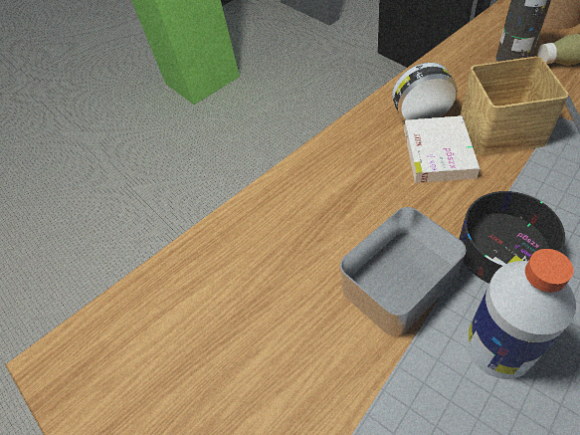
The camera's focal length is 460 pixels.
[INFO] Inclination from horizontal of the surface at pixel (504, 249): 0 degrees
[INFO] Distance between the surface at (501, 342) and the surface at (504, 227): 0.192 m
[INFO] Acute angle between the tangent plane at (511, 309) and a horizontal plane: 57 degrees
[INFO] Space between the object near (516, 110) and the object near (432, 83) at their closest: 0.011 m
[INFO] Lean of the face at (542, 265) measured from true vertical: 90 degrees
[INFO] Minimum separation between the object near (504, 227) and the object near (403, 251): 0.012 m
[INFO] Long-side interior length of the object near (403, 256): 0.111 m
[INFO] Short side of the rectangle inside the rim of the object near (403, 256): 0.084 m
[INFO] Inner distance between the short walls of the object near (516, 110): 0.092 m
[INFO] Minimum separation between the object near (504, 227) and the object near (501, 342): 0.034 m
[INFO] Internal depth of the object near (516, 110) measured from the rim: 0.080 m
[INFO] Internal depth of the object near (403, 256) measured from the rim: 0.049 m
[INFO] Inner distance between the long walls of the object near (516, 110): 0.082 m
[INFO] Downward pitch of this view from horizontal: 53 degrees
